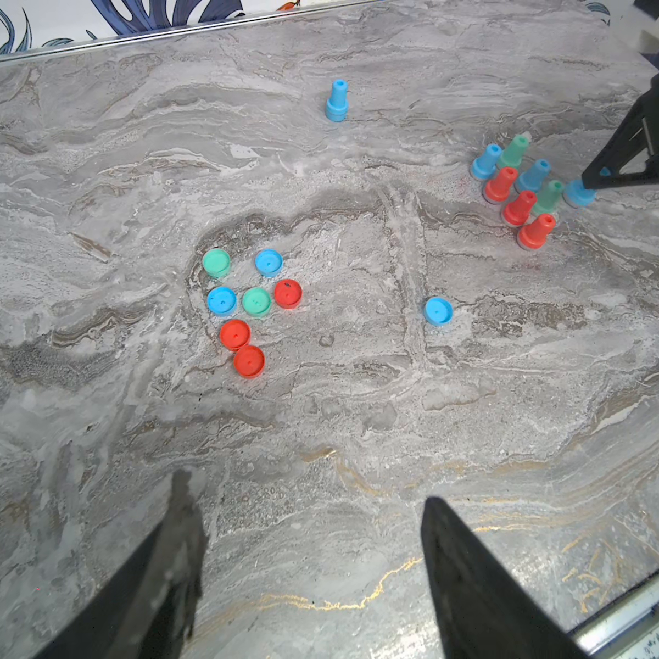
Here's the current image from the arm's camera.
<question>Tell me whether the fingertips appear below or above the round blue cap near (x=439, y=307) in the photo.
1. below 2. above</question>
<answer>1</answer>
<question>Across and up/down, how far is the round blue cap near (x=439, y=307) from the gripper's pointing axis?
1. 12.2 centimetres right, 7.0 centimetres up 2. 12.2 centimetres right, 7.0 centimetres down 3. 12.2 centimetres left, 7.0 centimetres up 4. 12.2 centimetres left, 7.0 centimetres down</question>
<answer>2</answer>
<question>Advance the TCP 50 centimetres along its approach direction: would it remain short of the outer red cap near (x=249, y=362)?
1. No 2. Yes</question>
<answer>1</answer>
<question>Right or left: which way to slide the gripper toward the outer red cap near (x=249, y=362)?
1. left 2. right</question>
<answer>1</answer>
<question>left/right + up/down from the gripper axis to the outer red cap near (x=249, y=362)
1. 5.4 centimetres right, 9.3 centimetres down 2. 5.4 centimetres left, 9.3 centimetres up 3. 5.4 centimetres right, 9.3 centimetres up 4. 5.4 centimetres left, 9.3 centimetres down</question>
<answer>4</answer>
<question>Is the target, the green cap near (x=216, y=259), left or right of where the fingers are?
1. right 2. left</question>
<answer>2</answer>
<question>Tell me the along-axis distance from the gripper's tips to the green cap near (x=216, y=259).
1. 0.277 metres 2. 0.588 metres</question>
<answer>1</answer>
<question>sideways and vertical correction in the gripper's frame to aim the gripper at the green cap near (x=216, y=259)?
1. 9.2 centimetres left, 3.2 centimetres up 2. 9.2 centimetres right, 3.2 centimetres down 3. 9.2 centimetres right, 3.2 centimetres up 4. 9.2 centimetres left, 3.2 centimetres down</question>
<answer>4</answer>
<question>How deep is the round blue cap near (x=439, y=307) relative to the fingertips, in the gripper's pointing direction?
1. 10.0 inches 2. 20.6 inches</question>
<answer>1</answer>
